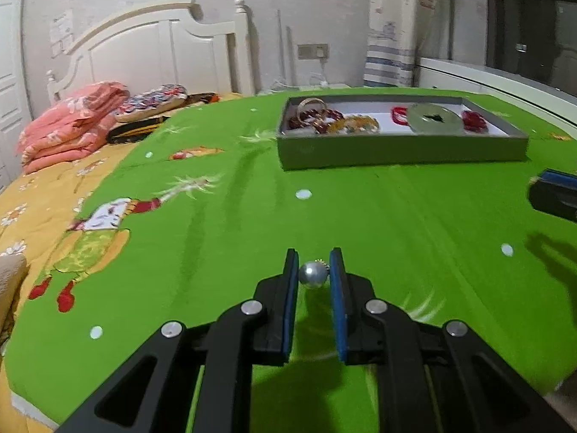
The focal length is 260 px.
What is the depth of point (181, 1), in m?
1.005
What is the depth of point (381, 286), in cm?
13.4
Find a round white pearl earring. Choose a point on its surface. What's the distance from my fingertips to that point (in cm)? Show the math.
Where the fingertips would meet: pixel (314, 261), depth ≈ 13.1 cm
Round white pearl earring: pixel (312, 275), depth ≈ 11.4 cm
Ahead = object depth - fingertip depth = 11.4 - 13.1 = -1.7 cm
Right of the fingertips ≈ -0.1 cm
Down from the fingertips ≈ 0.2 cm
Total distance = √(ahead² + right² + down²) = √((-1.7)² + (-0.1)² + 0.2²) = 1.7 cm
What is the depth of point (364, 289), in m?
0.087
